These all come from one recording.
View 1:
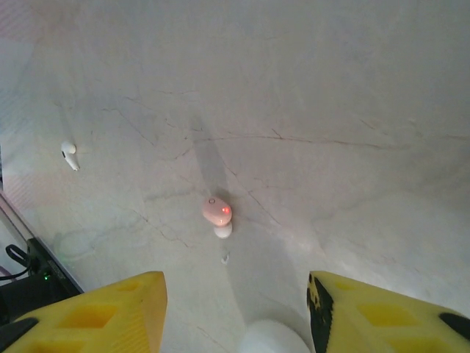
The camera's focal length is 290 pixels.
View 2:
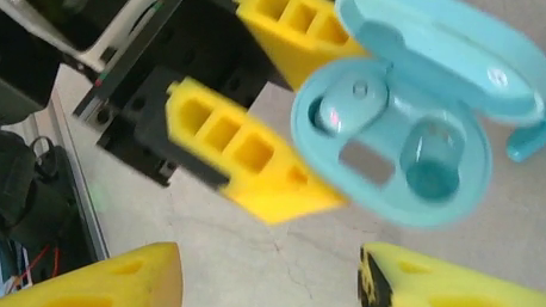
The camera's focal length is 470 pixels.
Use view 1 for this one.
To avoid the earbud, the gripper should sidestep right.
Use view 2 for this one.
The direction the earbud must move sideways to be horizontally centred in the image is left.
